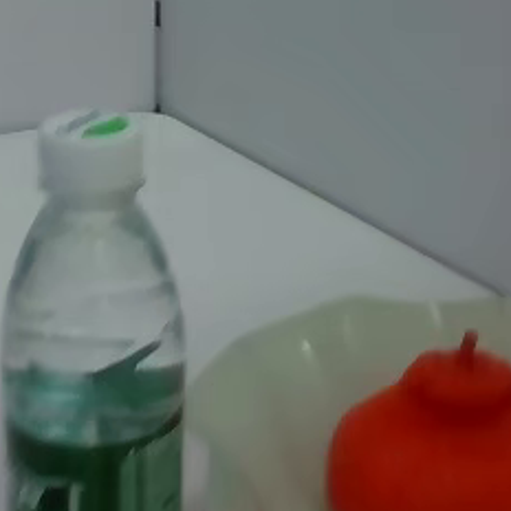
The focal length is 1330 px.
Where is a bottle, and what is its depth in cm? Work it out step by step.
Position in the image: (98, 415)
Opposite edges: (3, 379), (183, 379)
Apparent size = 183 - 3 = 180 px
Real size ≈ 5.8 cm
Depth = focal length × real size / apparent size = 1330 × 5.8 / 180 = 42.9 cm
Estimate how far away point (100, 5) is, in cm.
93.7
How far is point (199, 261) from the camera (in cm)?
74.9
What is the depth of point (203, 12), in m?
0.913
